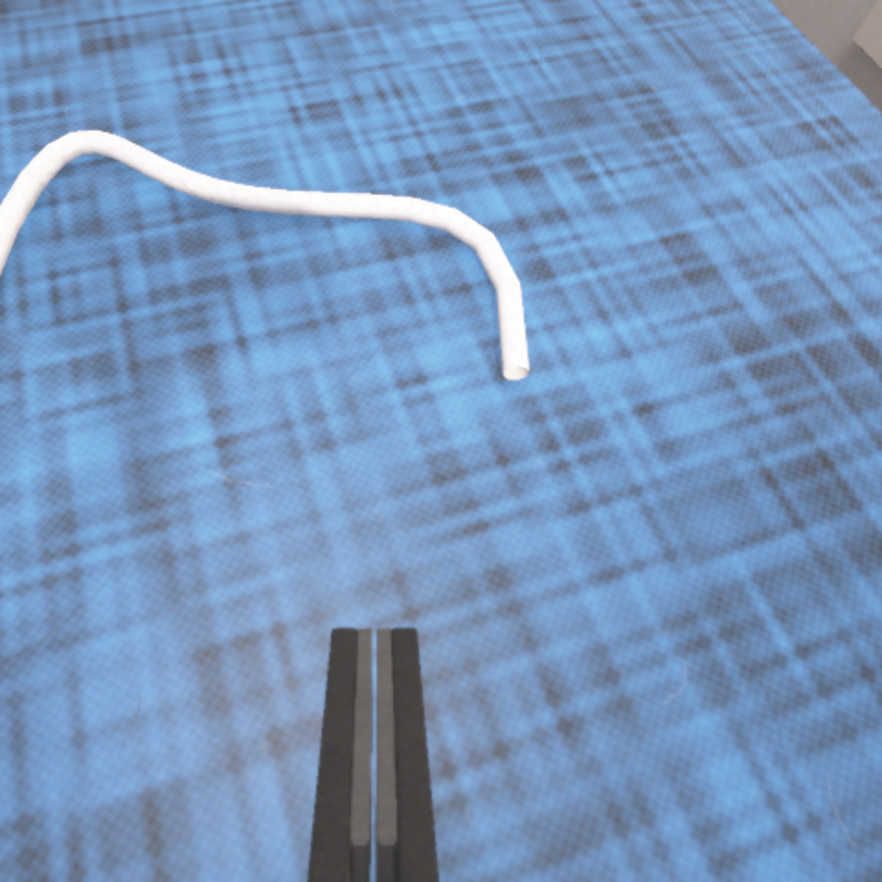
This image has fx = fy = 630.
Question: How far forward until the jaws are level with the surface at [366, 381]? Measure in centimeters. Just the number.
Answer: 7

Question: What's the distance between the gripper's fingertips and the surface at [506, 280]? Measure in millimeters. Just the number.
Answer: 108

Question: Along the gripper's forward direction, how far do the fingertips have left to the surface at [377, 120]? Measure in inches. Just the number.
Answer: 6

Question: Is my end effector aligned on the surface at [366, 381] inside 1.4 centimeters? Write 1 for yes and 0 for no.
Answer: 0

